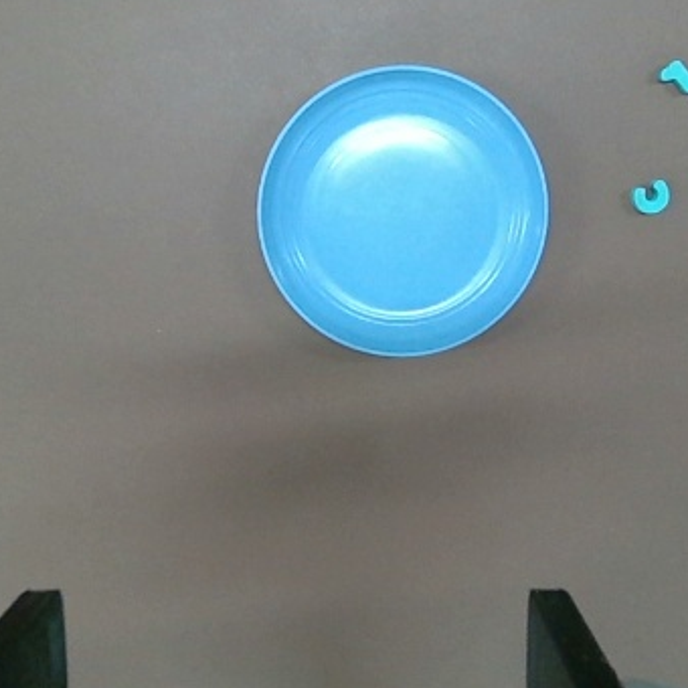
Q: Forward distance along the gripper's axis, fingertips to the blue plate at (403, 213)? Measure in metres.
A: about 0.394 metres
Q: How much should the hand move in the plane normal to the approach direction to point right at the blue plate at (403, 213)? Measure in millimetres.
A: right: 48 millimetres and up: 96 millimetres
